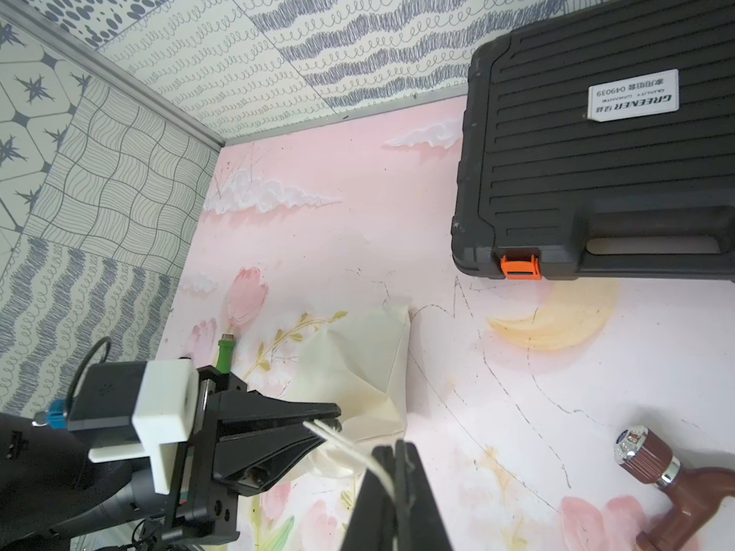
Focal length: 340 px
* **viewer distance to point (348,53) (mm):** 527
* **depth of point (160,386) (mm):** 175
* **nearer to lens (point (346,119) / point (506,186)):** point (506,186)
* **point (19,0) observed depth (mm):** 599
